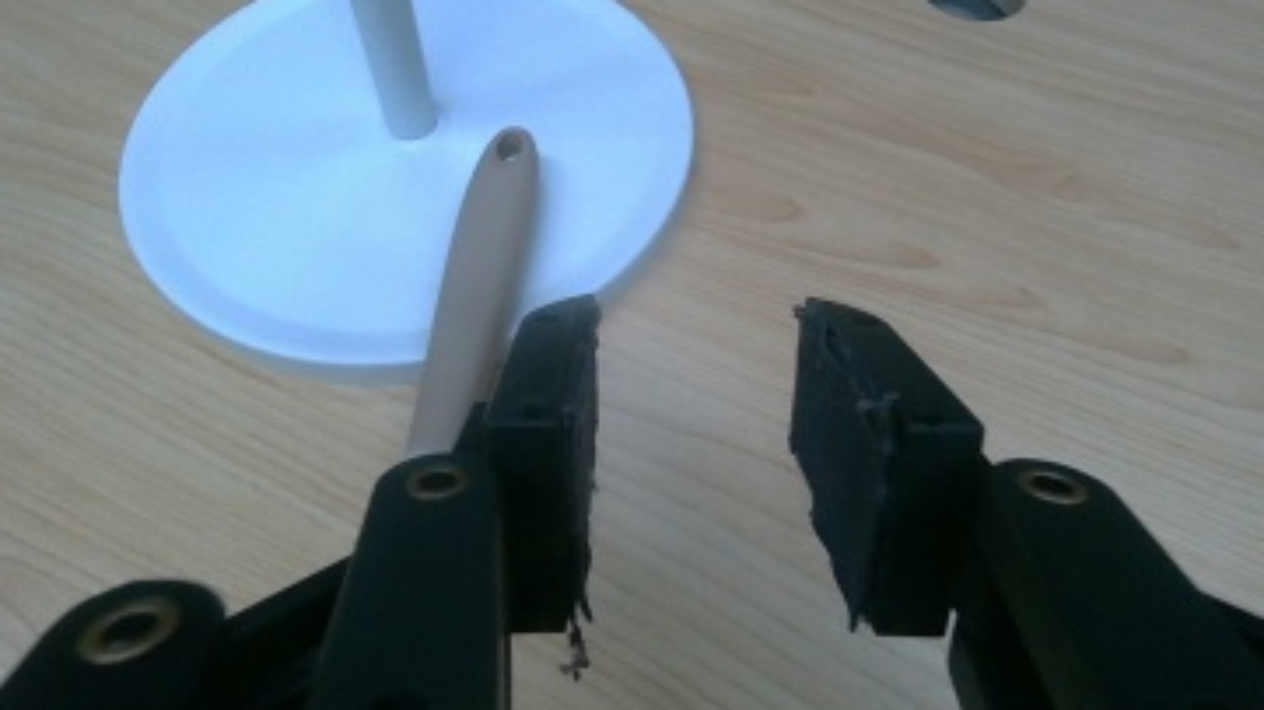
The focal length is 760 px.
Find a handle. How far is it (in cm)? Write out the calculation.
Location: (477, 285)
Opposite edges: (443, 287), (514, 305)
Size in the image = √((514 - 443)² + (305 - 287)²) = 73 px
True size ≈ 2.2 cm
Distance from the camera = focal length · true size / size in the image = 760 · 2.2 / 73 = 22.9 cm
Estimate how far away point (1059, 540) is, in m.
0.062
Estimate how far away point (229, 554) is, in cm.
21.1
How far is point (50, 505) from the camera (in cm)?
21.8
